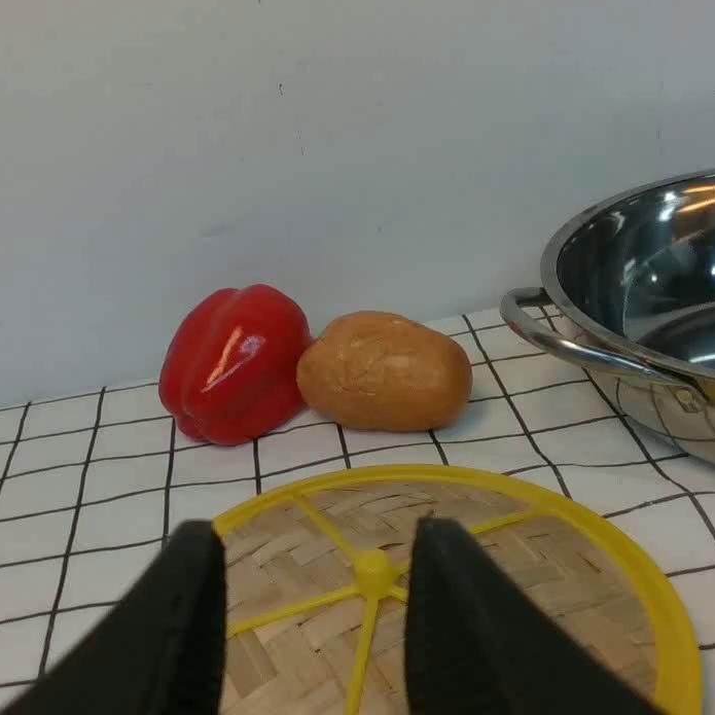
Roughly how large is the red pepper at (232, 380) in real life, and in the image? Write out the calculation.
True size ≈ 8.6 cm
Edges: (225, 443), (244, 288)
Size in pixels = √((244 − 225)² + (443 − 288)²) = 156 px
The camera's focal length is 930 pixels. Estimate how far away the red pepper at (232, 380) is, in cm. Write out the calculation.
Depth = focal length × true size / size in pixels = 930 × 8.6 / 156 = 51.3 cm
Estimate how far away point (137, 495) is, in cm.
48.4
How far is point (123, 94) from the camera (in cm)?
51.9
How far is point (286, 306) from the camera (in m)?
0.51
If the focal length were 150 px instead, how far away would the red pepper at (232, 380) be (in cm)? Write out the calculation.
Depth = focal length × true size / size in pixels = 150 × 8.6 / 156 = 8.3 cm
